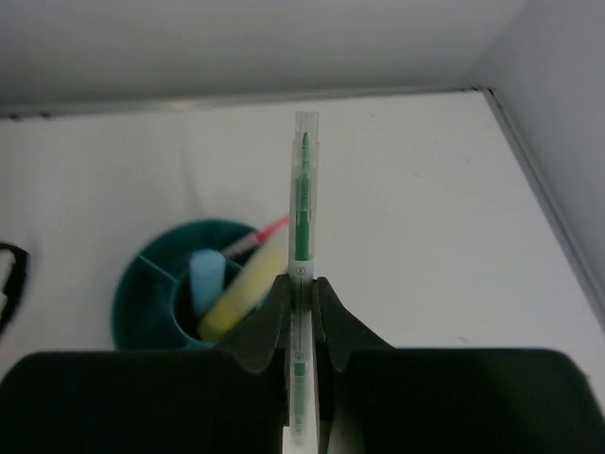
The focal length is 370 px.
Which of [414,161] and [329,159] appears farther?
[414,161]

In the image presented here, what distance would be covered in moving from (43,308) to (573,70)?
0.722m

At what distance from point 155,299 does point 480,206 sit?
0.442 meters

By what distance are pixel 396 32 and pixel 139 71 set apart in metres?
0.383

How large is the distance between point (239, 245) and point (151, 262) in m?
0.075

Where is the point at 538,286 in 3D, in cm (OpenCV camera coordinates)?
(31.4, 7.5, 50.5)

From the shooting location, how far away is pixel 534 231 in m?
0.543

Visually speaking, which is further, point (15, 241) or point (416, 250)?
point (416, 250)

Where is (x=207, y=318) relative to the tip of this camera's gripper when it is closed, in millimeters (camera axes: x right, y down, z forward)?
(-74, 43, 129)

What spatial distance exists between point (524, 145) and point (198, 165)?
0.522 metres

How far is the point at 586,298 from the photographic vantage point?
0.529 metres

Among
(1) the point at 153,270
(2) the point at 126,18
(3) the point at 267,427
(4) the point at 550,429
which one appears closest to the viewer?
(4) the point at 550,429

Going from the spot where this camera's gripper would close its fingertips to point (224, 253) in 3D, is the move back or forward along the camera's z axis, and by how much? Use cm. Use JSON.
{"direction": "forward", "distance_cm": 16.6}

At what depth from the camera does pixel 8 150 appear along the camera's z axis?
0.383 metres

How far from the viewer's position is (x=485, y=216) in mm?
524

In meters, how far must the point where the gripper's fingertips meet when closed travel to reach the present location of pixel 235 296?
0.129

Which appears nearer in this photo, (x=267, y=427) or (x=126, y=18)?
(x=267, y=427)

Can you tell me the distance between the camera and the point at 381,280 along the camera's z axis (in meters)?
0.441

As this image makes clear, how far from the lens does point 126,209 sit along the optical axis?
392mm

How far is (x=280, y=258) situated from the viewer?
254 mm

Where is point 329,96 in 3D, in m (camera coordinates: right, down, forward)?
(0.029, -0.199, 0.546)

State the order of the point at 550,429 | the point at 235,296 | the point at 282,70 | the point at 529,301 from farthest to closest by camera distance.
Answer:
the point at 282,70 → the point at 529,301 → the point at 235,296 → the point at 550,429

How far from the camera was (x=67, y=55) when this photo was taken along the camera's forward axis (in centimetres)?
45.4

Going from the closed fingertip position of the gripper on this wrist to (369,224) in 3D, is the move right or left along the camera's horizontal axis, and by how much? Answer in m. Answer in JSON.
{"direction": "right", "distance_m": 0.077}

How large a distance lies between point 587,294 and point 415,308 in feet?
0.961

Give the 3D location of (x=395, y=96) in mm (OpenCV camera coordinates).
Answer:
(132, -207, 566)

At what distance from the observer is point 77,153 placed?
1.316 feet
